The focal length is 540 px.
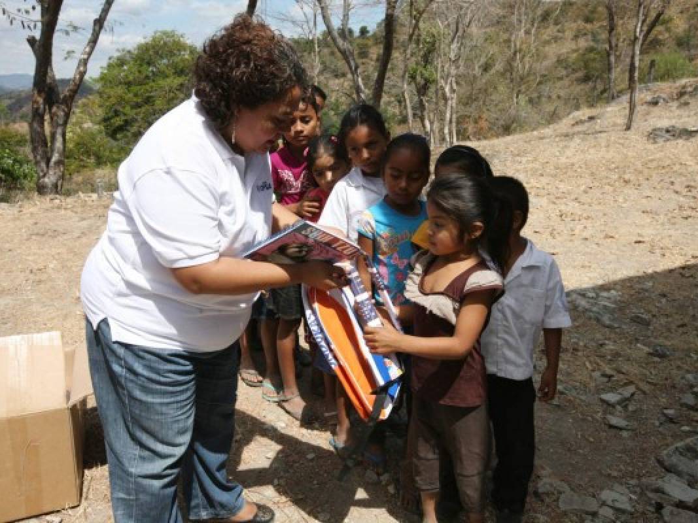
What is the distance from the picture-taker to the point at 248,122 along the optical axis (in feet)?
4.88

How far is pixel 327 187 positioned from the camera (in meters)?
2.86

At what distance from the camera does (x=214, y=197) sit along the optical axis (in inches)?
56.6

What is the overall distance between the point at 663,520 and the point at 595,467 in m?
0.38

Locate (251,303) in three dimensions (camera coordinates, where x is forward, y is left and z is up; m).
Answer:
(1.76, 0.32, -0.14)

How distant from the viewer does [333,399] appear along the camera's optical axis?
290 cm

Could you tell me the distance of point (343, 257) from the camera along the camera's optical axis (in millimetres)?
1720

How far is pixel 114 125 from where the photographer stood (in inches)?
1089

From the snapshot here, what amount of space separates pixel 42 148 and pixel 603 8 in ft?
146

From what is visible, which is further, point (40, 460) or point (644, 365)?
point (644, 365)

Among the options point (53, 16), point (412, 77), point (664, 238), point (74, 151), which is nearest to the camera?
point (664, 238)

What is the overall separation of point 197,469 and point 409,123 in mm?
17180

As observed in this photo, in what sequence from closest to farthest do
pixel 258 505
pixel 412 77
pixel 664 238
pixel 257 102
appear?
pixel 257 102, pixel 258 505, pixel 664 238, pixel 412 77

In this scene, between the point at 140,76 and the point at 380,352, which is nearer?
the point at 380,352

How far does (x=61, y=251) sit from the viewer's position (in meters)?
5.83

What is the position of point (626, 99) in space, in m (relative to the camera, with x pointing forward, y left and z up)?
(16.19, -8.38, 4.89)

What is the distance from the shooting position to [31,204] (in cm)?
761

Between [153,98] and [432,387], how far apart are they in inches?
1132

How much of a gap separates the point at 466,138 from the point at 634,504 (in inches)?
998

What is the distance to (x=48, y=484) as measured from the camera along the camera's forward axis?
219 cm

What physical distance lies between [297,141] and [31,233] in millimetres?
4870

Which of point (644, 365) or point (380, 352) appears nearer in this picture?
point (380, 352)

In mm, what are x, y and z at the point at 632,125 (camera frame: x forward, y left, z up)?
(12355, -6548, 3145)
